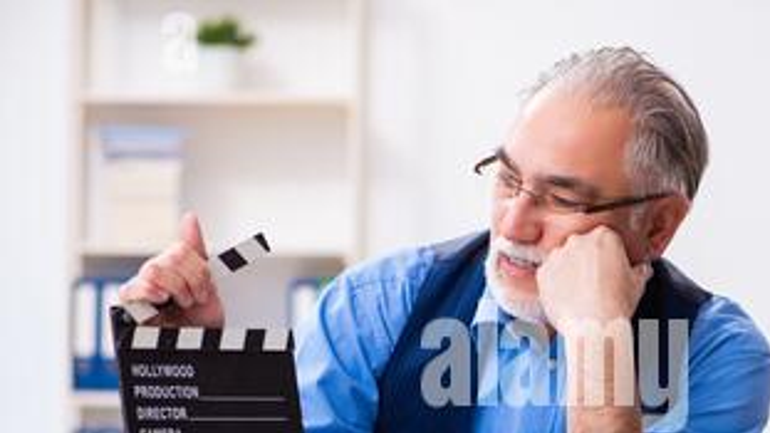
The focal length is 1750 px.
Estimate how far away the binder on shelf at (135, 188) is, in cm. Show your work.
Edge pixels: (135, 124), (135, 254)
True size ≈ 30.8 cm
Size in the image = 254 - 124 = 130 px
Distance from the camera = focal length * true size / size in the image = 1750 * 30.8 / 130 = 414.6 cm
